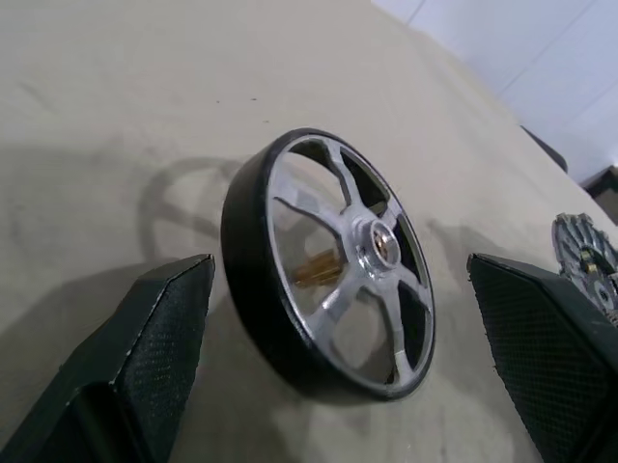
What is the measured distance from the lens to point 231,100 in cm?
17.7

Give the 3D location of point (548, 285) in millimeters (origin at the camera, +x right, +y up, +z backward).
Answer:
(47, -10, -73)

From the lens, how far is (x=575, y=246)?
0.921 feet

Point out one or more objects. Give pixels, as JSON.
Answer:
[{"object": "rotor", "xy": [328, 280]}]

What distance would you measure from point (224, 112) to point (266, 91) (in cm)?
4.3

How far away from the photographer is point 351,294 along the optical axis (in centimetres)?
10.2

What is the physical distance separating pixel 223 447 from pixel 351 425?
0.124ft

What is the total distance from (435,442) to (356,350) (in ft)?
0.12

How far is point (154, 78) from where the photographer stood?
0.16 m

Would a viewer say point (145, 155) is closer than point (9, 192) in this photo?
No

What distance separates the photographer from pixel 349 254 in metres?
0.11

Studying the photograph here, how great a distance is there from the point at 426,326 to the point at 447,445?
3.9 centimetres

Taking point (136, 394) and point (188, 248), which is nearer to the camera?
point (136, 394)

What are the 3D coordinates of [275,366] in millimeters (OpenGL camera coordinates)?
(-7, -30, -87)

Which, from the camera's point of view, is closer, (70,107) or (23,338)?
(23,338)

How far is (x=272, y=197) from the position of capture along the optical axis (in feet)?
0.31

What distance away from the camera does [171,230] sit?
4.52 inches

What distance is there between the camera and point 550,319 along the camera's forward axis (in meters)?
0.07
